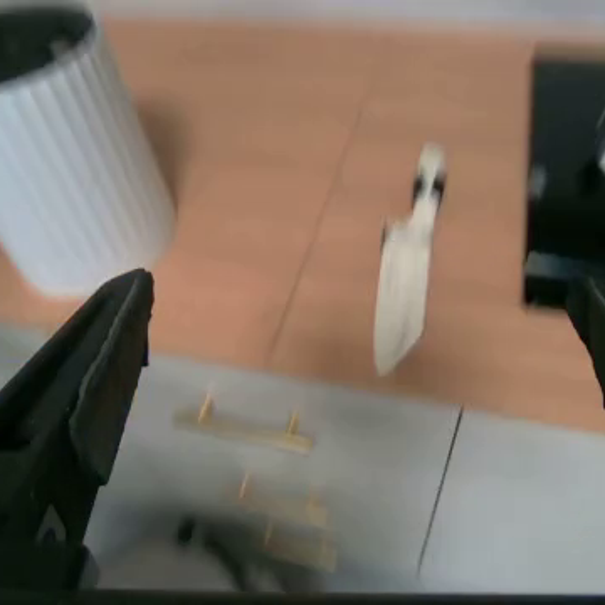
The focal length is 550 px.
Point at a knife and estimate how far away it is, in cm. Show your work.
Position in the image: (410, 232)
Edges: (381, 256), (429, 263)
Apparent span = sqrt((429 - 381)^2 + (263 - 256)^2) = 49 px
Real span: about 4.4 cm
Distance from the camera = focal length * real span / apparent span = 550 * 4.4 / 49 = 49.4 cm
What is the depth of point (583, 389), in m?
0.42
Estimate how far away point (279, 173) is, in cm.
58.5
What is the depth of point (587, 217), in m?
0.52
